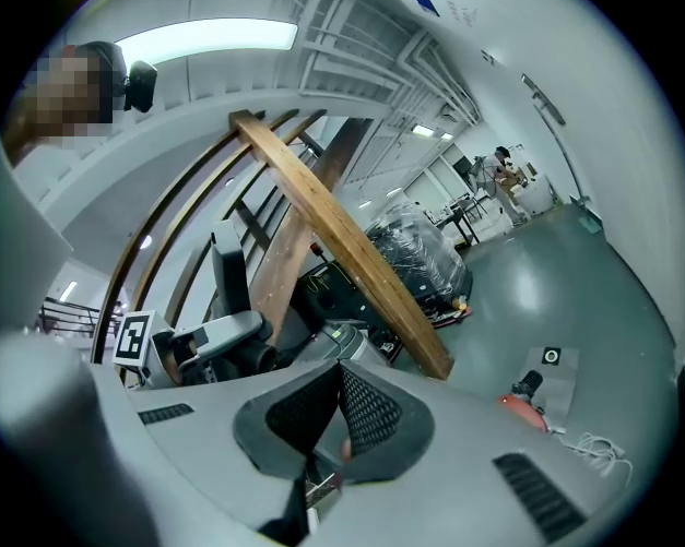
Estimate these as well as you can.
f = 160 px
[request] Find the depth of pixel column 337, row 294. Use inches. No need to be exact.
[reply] 52
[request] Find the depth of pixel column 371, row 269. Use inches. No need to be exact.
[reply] 32
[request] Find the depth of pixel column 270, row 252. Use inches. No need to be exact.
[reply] 31
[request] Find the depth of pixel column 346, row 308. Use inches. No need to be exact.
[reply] 53
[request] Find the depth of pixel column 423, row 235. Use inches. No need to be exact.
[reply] 49
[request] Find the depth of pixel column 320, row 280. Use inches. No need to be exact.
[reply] 51
